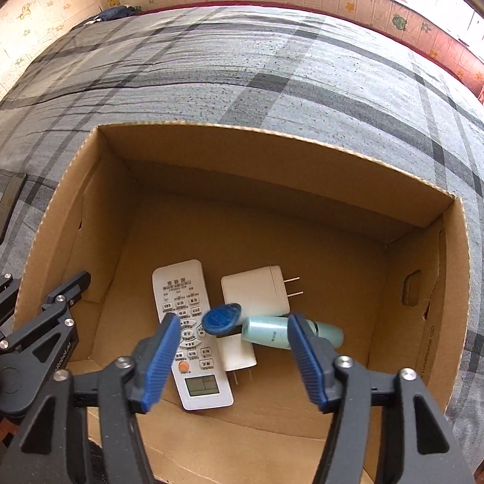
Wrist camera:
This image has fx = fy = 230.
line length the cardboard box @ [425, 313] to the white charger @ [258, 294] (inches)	5.3
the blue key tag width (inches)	1.2
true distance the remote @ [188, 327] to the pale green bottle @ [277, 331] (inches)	2.9
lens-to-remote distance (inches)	7.3
